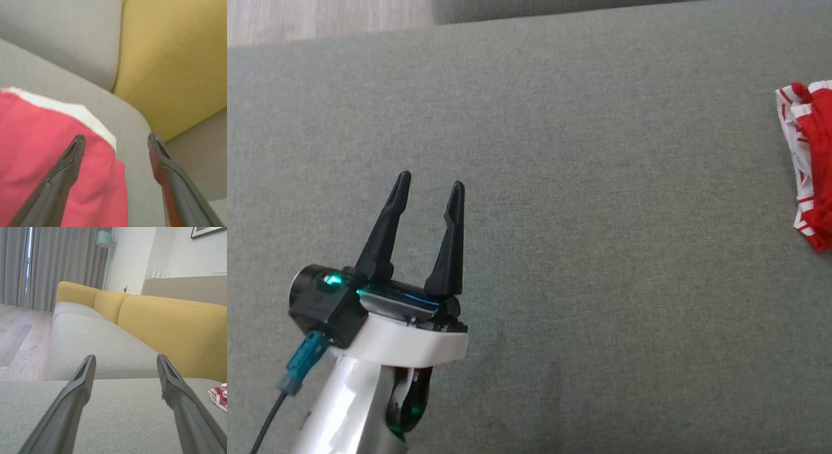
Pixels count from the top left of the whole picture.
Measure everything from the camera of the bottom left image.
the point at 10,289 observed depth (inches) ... 120.2
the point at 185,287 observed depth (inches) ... 49.0
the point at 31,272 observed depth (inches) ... 121.6
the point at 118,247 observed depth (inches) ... 112.6
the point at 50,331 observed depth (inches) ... 78.3
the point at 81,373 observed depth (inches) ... 3.5
